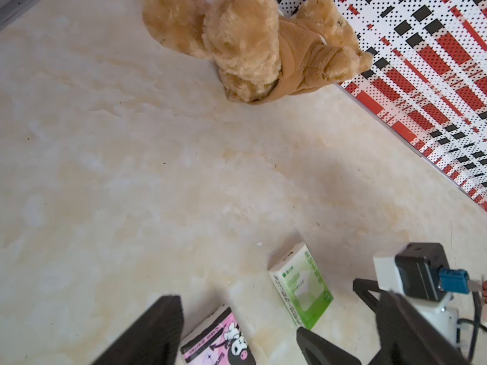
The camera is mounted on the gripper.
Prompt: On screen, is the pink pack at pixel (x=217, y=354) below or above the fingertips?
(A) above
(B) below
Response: B

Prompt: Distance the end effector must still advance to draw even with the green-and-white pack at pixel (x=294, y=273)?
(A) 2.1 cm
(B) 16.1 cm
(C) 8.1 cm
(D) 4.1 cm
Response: B

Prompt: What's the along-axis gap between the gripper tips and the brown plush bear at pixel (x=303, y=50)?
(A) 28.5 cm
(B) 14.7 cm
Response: A

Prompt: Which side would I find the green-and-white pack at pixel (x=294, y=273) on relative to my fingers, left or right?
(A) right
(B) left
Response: A

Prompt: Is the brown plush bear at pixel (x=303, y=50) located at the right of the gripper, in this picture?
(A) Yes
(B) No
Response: A

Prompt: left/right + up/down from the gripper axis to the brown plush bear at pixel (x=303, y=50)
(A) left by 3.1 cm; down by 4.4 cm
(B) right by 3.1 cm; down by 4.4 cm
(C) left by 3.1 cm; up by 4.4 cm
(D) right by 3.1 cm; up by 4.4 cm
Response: D

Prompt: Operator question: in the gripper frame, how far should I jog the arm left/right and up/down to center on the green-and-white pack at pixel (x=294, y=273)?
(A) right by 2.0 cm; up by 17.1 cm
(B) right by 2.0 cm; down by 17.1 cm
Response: B

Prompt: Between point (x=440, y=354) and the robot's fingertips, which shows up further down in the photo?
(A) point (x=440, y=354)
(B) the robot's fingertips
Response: A

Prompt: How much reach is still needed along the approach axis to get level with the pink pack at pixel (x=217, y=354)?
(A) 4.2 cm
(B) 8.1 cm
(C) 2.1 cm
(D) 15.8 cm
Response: B

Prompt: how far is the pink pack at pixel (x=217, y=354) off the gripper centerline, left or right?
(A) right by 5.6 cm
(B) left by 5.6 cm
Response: B

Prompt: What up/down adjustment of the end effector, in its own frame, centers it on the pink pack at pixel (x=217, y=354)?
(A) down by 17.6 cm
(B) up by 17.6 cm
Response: A

